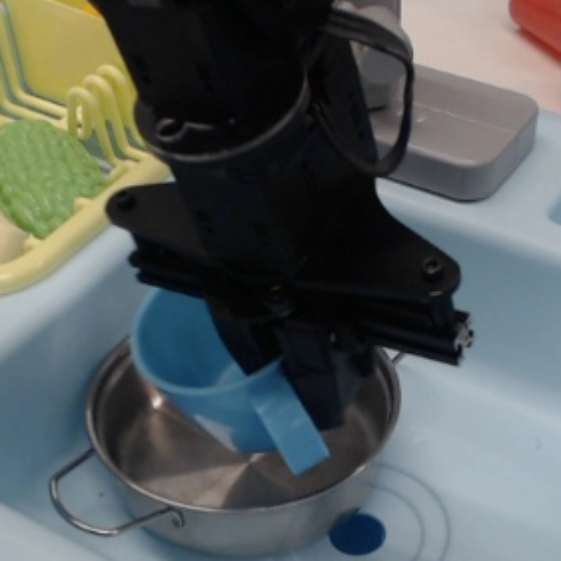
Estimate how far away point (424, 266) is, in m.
0.29
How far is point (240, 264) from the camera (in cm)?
30.0
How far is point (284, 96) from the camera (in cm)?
26.3
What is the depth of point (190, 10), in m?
0.24
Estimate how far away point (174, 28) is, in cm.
24.5
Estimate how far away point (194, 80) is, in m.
0.26
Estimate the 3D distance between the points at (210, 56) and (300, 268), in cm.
6.3
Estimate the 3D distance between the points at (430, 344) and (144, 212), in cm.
8.4
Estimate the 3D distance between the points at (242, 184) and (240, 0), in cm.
4.3
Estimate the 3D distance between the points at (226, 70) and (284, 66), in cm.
2.1
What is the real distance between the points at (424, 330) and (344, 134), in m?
0.05
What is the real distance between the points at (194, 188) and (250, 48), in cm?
4.3
